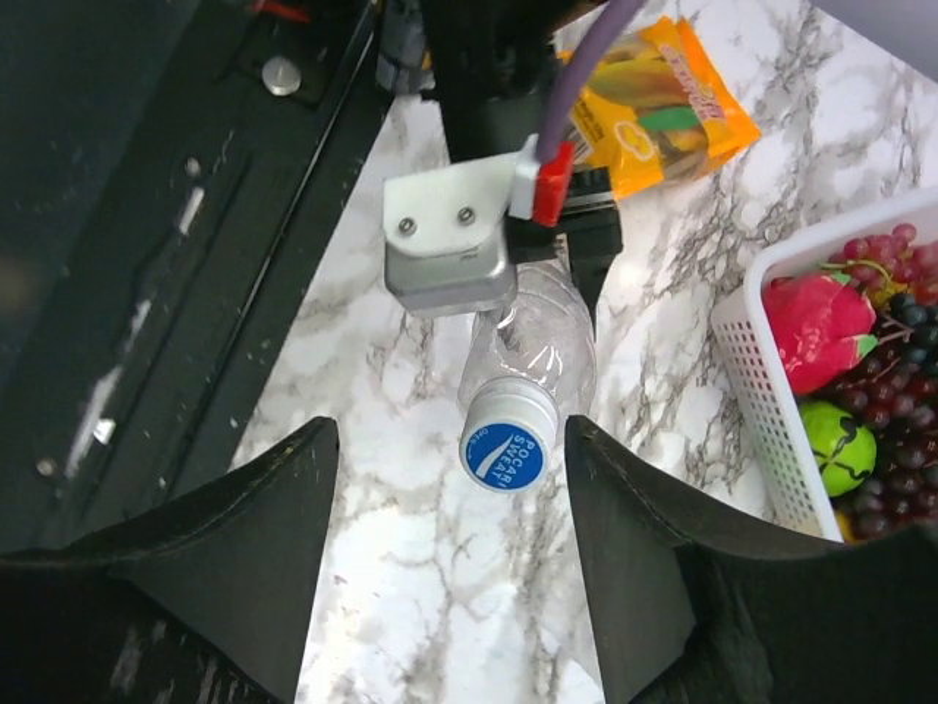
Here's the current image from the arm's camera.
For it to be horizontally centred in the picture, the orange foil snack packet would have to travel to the left.
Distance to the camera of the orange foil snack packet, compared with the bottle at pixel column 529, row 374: farther.
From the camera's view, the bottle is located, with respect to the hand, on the right.
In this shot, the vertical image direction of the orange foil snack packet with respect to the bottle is up.
